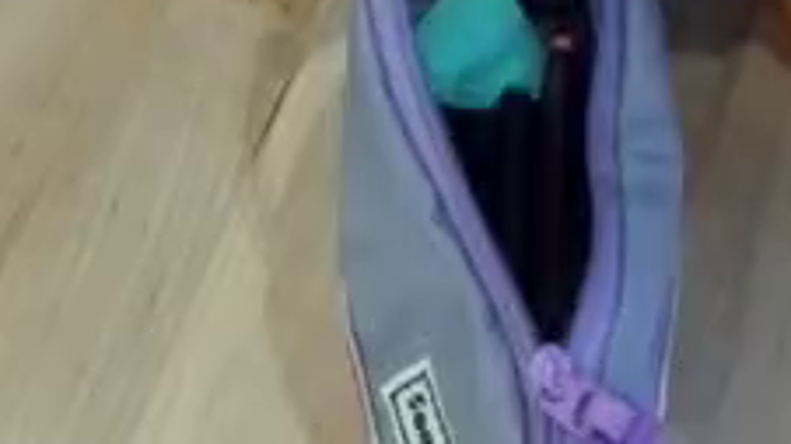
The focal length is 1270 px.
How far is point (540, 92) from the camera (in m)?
0.37
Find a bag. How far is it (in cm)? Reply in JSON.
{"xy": [512, 361], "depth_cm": 30.5}
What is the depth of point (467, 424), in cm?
32.2
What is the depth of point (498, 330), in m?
0.30
